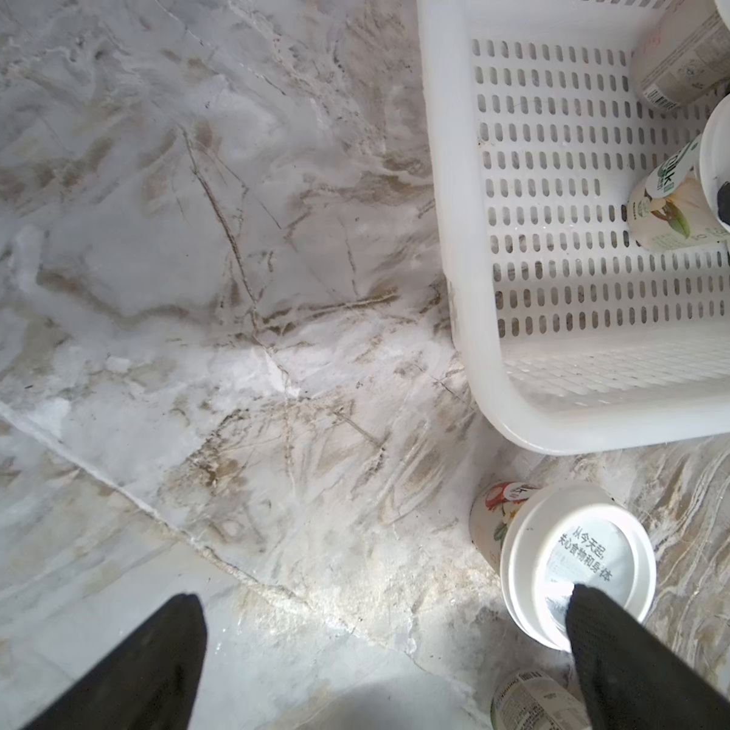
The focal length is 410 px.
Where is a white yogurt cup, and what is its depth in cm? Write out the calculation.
Pixel: (558, 538)
Endpoints: (502, 586), (635, 518)
Span in pixels = √((635 - 502)² + (586 - 518)²) = 149 px
Physical span ≈ 6.6 cm
Distance = focal length · physical span / span in pixels = 410 · 6.6 / 149 = 18.2 cm
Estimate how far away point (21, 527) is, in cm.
19.7
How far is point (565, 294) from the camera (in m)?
0.26
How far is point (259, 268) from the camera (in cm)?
22.0
